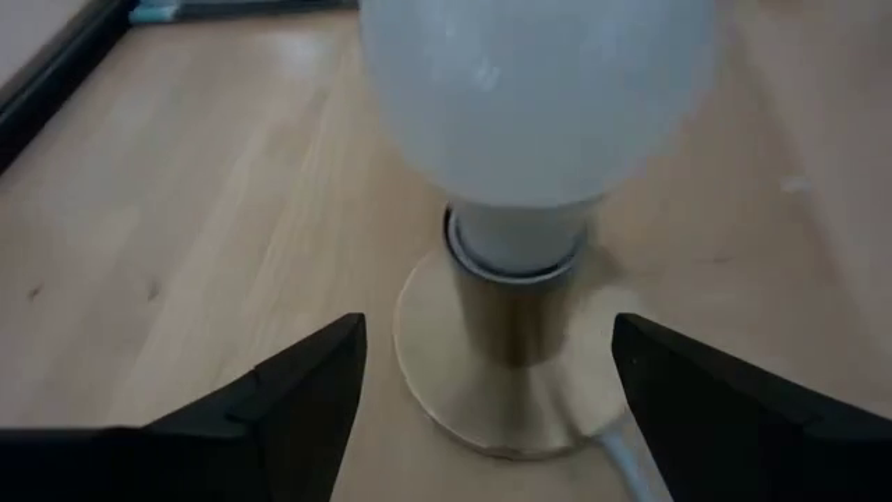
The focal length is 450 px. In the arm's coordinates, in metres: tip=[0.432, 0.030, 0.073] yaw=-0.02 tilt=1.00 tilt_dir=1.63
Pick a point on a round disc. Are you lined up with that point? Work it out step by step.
Round disc: pixel (524, 412)
Spot straight below the gripper: (502, 422)
Error right in the picture ≈ 0.009 m
Error up in the picture ≈ 0.003 m
Picture right, in the arm's axes = (cos(yaw), sin(yaw)) = (cos(-0.02), sin(-0.02)) = (1.000, -0.020)
Picture up, in the arm's axes = (-sin(yaw), cos(yaw)) = (0.020, 1.000)
Move = error right × picture right + error up × picture up = 0.009 × (1.000, -0.020) + 0.003 × (0.020, 1.000) = (0.009, 0.003) m
Goal = tip + move = (0.432, 0.030) + (0.009, 0.003) = (0.441, 0.033) m
Distance to move = √(0.009² + 0.003²) = 0.009 m
Lined up (within 0.02 m)? 0.009 < 0.02, so yes
